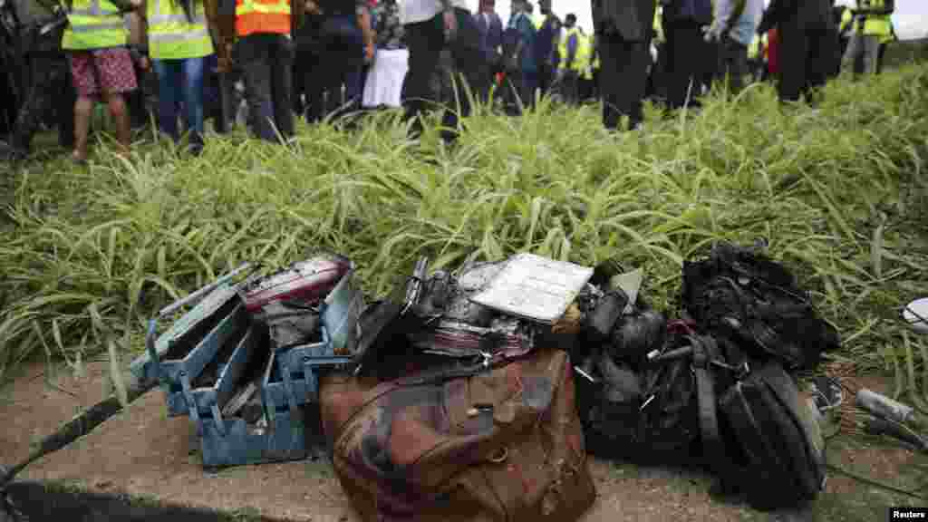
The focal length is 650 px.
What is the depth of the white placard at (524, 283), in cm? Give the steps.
Edge pixels: (471, 299), (592, 268)
True size ~ 34.9 cm
Size in pixels = sqrt((592 - 471)**2 + (299 - 268)**2) = 125 px
Distance from the camera = focal length * true size / size in pixels = 650 * 34.9 / 125 = 181.5 cm
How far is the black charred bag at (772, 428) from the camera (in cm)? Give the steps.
Edge pixels: (772, 365), (772, 510)
True size ~ 31.4 cm
Size in pixels = 510 - 365 = 145 px
Distance from the camera = focal length * true size / size in pixels = 650 * 31.4 / 145 = 140.8 cm
